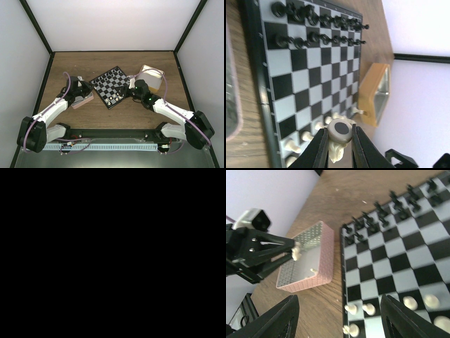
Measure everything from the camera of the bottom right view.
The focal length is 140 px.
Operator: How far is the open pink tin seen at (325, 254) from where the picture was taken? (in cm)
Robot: 34.4 cm.
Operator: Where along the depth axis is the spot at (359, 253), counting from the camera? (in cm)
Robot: 29.6 cm.
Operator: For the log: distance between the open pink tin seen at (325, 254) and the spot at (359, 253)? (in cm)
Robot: 9.1 cm.
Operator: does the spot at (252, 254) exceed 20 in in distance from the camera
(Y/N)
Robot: N.
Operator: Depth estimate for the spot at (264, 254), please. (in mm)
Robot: 207 mm.
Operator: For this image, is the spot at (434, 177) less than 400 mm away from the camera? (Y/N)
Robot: Y.
